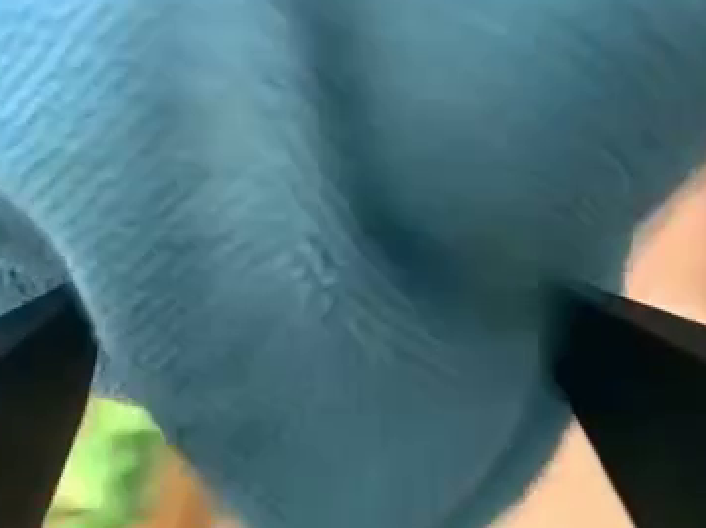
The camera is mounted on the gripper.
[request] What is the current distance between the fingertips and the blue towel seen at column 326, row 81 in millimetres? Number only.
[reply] 44
